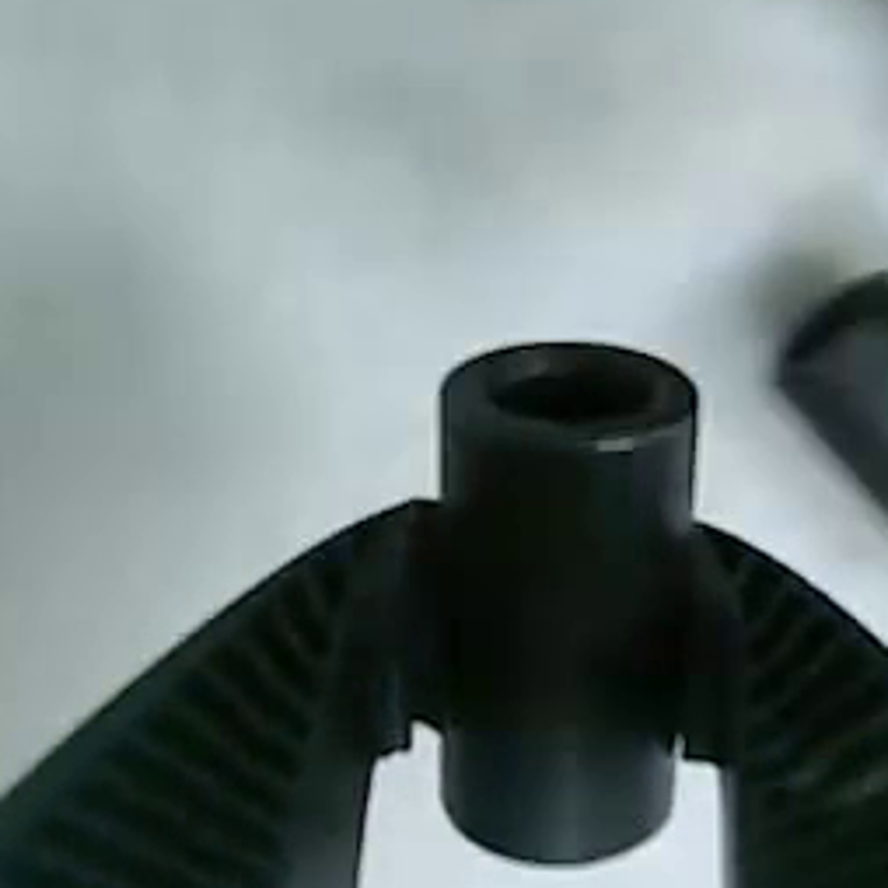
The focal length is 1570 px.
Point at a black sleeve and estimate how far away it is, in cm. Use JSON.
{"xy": [568, 463], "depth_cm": 11.4}
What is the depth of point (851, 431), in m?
0.159
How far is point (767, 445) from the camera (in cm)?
17.4
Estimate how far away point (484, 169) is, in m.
0.168
